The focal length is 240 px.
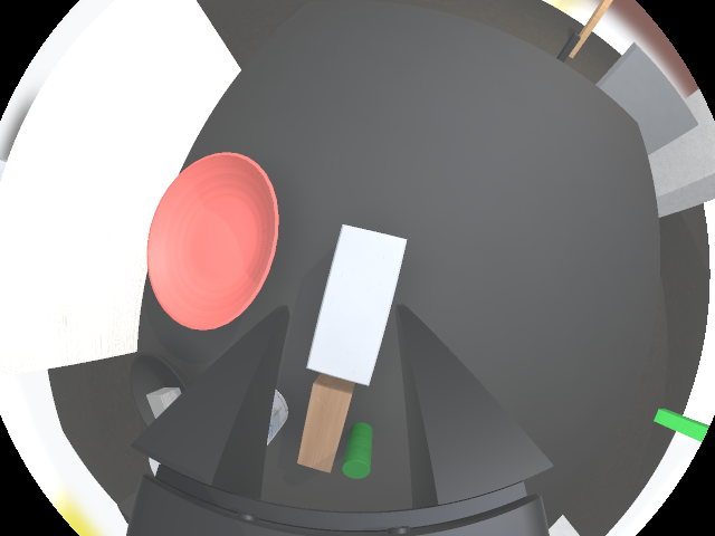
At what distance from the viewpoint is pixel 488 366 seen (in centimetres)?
18.5

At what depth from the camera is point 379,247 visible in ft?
0.563

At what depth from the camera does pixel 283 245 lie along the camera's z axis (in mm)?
211

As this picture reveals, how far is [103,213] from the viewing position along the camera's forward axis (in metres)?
0.295

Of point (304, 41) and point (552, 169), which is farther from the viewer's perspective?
point (304, 41)

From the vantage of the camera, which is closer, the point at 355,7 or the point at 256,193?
the point at 256,193

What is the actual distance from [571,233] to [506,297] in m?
0.116

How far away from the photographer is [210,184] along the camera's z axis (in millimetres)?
209

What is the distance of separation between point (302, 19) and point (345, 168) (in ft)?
1.148

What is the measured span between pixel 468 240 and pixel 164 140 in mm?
664

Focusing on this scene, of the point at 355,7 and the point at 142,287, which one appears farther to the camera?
the point at 142,287

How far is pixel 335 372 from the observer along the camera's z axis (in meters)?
0.166

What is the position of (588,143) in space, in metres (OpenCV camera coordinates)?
(0.322, -0.174, 0.191)

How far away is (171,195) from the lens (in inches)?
7.75

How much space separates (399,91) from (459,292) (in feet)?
0.736

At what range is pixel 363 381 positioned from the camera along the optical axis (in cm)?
16.4

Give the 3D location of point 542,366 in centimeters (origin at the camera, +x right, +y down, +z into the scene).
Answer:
(18.8, 10.0, 17.9)
